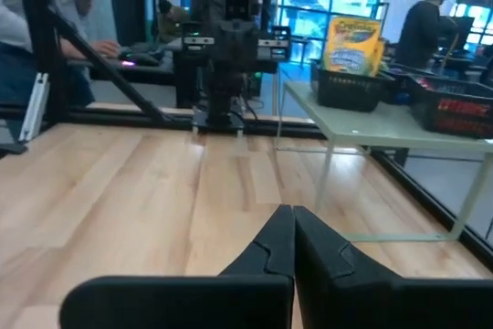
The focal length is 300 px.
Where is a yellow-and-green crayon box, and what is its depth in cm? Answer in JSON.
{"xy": [354, 32], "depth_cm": 43.4}
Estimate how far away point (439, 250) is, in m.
0.410
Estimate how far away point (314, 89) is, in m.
0.470
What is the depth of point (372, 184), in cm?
57.4
